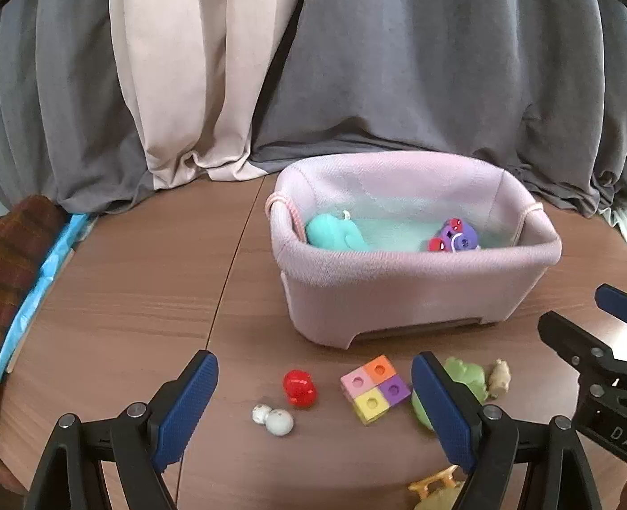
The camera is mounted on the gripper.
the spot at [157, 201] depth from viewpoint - 46.7 cm.
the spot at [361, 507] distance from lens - 13.0 cm.
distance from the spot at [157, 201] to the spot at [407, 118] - 49.2 cm.
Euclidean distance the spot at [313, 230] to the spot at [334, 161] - 7.1 cm.
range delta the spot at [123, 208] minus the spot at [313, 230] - 22.7 cm.
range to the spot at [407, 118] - 44.2 cm.
